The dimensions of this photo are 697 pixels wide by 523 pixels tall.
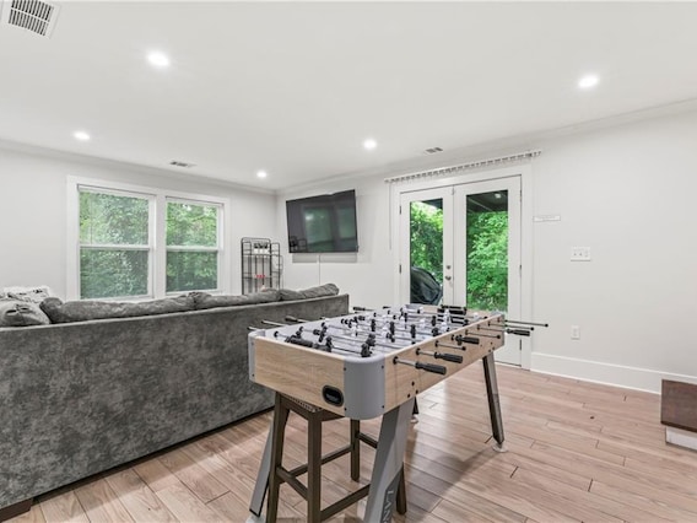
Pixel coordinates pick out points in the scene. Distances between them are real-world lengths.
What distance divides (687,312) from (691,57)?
6.34ft

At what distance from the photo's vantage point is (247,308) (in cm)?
249

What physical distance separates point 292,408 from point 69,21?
231cm

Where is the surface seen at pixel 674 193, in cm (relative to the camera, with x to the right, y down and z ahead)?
(274, -57, 280)

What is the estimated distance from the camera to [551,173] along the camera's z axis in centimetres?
344

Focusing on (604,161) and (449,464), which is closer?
(449,464)

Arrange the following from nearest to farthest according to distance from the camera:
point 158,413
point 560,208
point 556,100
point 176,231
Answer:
point 158,413 → point 556,100 → point 560,208 → point 176,231

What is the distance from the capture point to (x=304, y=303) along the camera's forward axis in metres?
2.86

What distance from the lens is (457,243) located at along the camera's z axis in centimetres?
409

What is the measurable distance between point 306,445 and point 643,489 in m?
1.81

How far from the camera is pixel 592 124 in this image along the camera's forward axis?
3.15 m

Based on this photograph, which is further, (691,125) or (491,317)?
(691,125)

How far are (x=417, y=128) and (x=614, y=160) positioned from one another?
1.83 meters

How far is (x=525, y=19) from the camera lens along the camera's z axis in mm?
1814

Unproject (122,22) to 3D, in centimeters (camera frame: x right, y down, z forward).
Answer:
(-121, -128, 193)

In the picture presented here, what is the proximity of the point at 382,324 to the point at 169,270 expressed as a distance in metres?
4.28

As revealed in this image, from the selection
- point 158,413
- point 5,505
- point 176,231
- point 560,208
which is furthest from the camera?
point 176,231

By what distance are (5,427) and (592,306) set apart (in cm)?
414

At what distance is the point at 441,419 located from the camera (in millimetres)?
2517

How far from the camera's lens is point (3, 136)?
12.2ft

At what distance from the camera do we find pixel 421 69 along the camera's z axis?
2320 mm

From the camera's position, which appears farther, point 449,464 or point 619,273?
point 619,273

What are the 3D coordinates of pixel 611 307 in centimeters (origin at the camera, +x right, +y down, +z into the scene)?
(242, 42, 309)
